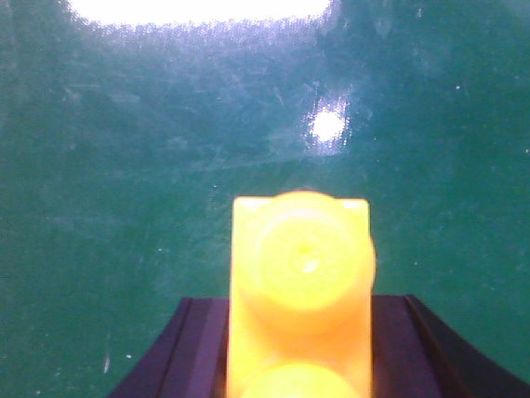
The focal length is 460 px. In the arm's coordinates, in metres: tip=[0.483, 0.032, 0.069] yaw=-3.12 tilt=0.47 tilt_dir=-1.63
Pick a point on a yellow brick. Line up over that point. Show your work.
Yellow brick: pixel (301, 307)
Where the gripper would land: (297, 323)
Gap right in the image ~ -0.002 m
Gap up in the image ~ 0.008 m
Image right, in the arm's axes = (cos(yaw), sin(yaw)) = (cos(-3.12), sin(-3.12)) = (-1.000, -0.022)
Image up, in the arm's axes = (-sin(yaw), cos(yaw)) = (0.022, -1.000)
Move = gap right * image right + gap up * image up = -0.002 * (-1.000, -0.022) + 0.008 * (0.022, -1.000) = (0.002, -0.008) m
Goal = tip + move = (0.483, 0.032) + (0.002, -0.008) = (0.485, 0.024) m
Length of the move = sqrt(0.002**2 + (-0.008)**2) = 0.008 m
Lined up to begin with (within 0.02 m)? 0.008 < 0.02, so yes
